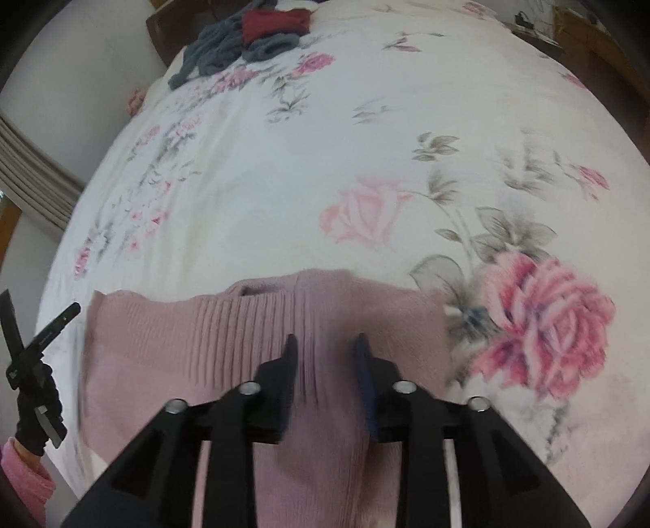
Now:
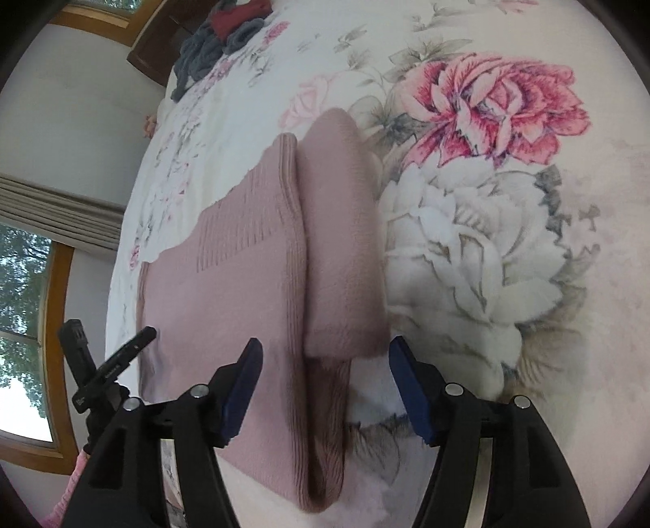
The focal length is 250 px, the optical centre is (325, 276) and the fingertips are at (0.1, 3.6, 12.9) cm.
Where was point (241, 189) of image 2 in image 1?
[267, 310]
